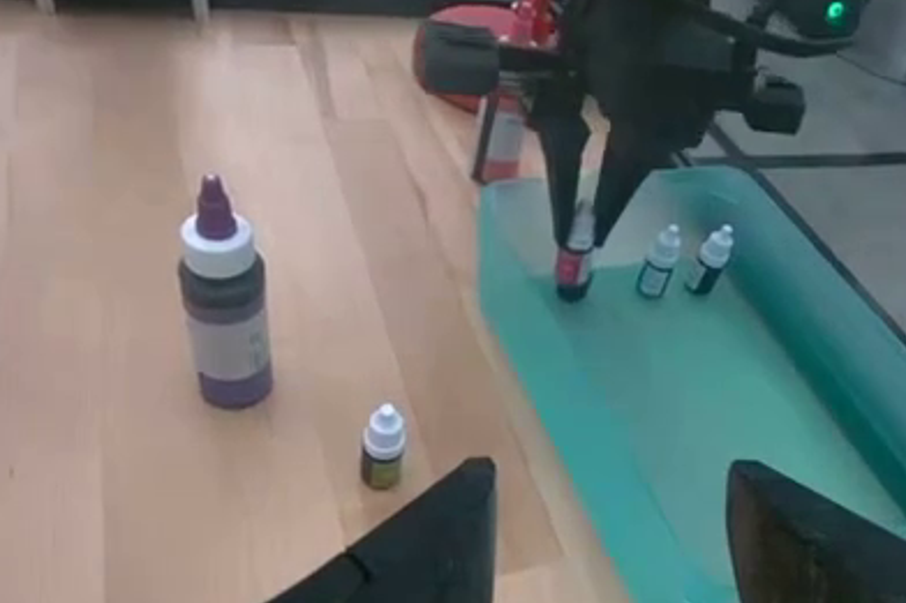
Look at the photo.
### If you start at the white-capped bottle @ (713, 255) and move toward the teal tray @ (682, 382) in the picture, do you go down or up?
down

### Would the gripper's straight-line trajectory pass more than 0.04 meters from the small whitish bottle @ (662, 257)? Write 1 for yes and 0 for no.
1

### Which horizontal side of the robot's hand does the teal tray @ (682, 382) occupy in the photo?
right

